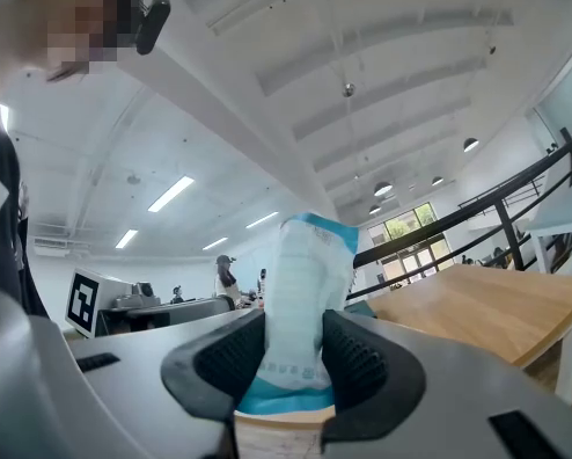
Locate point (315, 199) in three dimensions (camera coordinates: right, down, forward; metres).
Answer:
(0.666, -0.670, 3.900)

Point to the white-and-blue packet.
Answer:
(301, 303)

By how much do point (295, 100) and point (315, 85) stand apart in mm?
449

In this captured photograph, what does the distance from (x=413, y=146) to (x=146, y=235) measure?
10012 millimetres

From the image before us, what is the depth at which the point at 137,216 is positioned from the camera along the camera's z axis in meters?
4.214

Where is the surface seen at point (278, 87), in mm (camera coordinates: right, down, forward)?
(-137, -2164, 2241)

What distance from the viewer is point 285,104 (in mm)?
2826

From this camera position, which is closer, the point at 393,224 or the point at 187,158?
the point at 187,158

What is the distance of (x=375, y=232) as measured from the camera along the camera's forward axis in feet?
24.812

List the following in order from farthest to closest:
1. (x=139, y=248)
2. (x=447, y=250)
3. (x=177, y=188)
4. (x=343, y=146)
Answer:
(x=447, y=250) > (x=139, y=248) > (x=343, y=146) > (x=177, y=188)

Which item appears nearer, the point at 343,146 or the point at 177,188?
the point at 177,188

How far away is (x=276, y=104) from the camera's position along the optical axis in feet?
9.094

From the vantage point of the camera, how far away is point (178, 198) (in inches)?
171.19

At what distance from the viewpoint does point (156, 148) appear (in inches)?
105.49

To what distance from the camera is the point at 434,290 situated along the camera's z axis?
2.087 ft

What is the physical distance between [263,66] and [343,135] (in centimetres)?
271.2

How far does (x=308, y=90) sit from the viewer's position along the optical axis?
8.664 feet

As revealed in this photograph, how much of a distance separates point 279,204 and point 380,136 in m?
4.100
